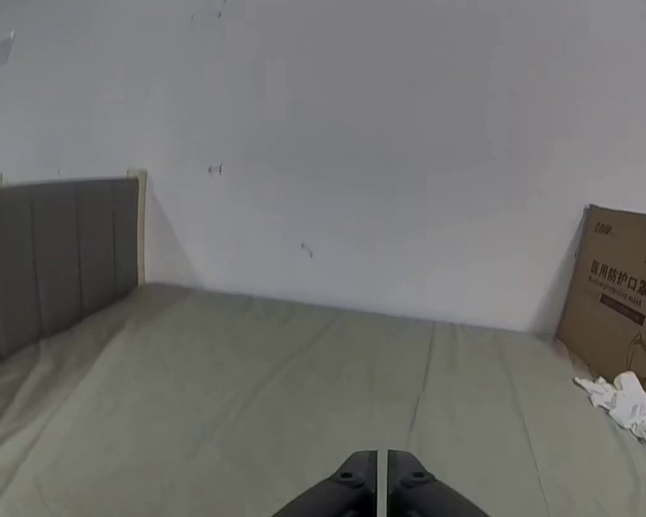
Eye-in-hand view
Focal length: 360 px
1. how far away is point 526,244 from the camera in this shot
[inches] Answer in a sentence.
It's roughly 41.4 in from the lens.
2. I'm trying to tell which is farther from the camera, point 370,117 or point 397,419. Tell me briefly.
Point 370,117.
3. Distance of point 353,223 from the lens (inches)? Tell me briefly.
Somewhere near 43.7 in.
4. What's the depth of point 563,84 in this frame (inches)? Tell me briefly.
Approximately 36.5 in.
